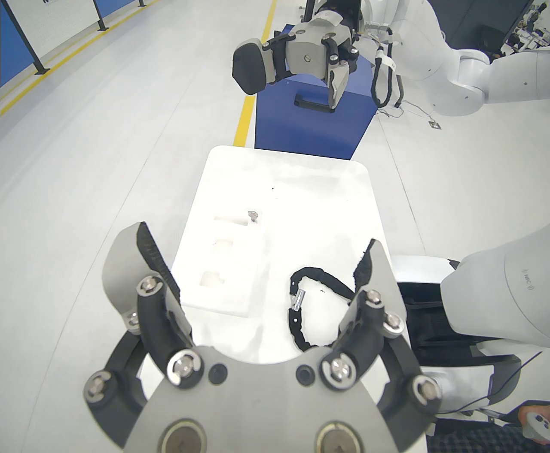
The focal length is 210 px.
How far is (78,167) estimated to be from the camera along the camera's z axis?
4.814ft

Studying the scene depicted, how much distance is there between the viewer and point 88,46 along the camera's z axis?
100.96 inches

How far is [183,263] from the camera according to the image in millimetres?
499

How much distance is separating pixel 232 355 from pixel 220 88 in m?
2.474

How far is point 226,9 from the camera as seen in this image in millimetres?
3548

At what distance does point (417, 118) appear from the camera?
2.170 m

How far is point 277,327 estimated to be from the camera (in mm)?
469

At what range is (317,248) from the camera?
1.926ft

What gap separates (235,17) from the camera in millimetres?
3328

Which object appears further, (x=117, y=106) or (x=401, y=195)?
(x=117, y=106)

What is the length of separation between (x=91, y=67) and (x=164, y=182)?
2.269 m

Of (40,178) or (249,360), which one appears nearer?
(249,360)

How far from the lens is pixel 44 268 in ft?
3.577

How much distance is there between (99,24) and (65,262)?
160.95 inches

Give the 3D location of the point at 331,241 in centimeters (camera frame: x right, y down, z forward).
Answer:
(19.9, 3.3, 60.1)

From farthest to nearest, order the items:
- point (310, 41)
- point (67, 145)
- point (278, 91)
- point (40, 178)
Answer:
point (67, 145), point (40, 178), point (278, 91), point (310, 41)

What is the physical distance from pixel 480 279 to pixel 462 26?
4354mm

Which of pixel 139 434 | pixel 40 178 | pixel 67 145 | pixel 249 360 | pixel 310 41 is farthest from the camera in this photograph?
pixel 67 145

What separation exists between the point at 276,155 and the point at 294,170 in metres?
0.097

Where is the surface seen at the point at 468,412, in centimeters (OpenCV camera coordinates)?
(70.6, 62.8, 60.7)

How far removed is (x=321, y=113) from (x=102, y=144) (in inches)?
70.12

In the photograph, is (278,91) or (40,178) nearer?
(278,91)

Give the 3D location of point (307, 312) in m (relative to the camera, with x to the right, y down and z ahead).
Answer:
(0.106, 0.197, 0.492)
